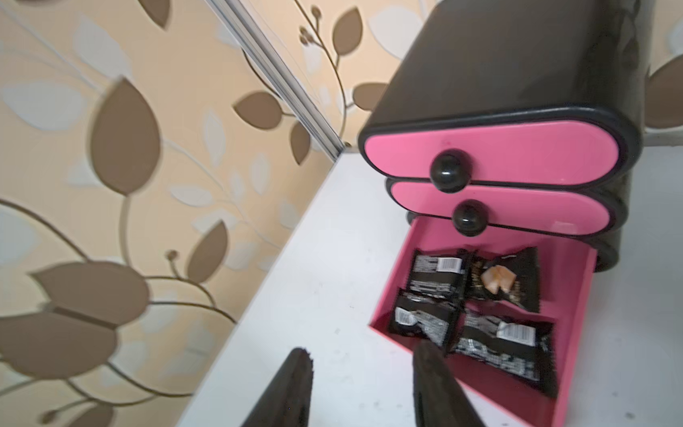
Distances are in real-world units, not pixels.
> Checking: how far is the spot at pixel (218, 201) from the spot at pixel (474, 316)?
~45.5 centimeters
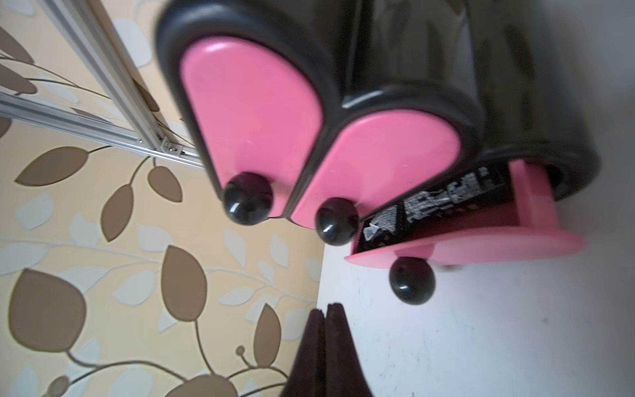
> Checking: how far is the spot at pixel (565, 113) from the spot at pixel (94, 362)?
~65.1 centimeters
